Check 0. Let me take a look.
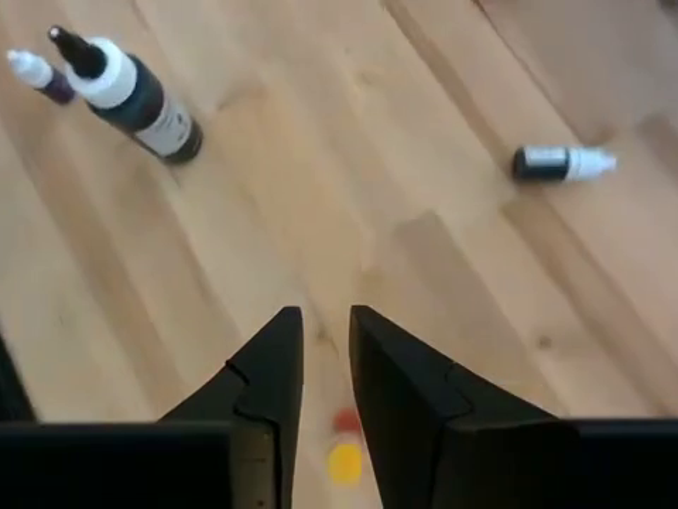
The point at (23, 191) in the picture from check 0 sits 28.6 cm from the camera.
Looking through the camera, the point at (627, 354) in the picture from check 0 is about 25.3 cm away.
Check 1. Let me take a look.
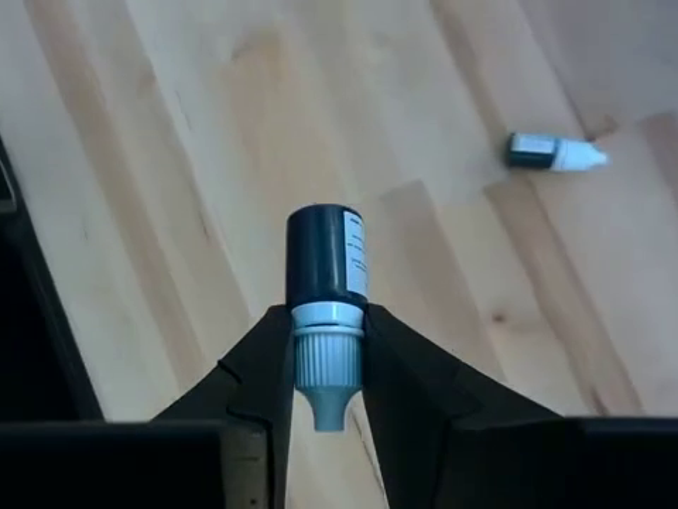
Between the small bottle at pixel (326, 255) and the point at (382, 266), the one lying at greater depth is the point at (382, 266).
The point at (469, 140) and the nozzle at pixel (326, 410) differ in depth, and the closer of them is the nozzle at pixel (326, 410).
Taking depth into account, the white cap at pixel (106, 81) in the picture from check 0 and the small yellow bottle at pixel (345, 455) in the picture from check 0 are 19.1 cm apart.
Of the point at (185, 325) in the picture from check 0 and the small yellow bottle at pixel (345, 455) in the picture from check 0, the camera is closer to the small yellow bottle at pixel (345, 455) in the picture from check 0.
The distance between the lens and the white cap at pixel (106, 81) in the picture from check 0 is 18.9 cm.
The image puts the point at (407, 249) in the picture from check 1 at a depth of 28.1 cm.
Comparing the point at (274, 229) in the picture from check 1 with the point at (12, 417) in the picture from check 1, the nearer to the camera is the point at (274, 229) in the picture from check 1.
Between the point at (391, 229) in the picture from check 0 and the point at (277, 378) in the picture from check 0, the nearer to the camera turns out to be the point at (277, 378) in the picture from check 0.
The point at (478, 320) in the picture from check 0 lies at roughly 25.9 cm from the camera.
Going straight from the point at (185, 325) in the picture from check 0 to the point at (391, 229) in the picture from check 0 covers 13.5 cm.
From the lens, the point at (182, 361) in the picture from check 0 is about 26.6 cm away.
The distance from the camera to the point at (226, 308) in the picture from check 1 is 30.4 cm.
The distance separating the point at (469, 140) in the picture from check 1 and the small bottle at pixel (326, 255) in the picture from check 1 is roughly 20.1 cm.
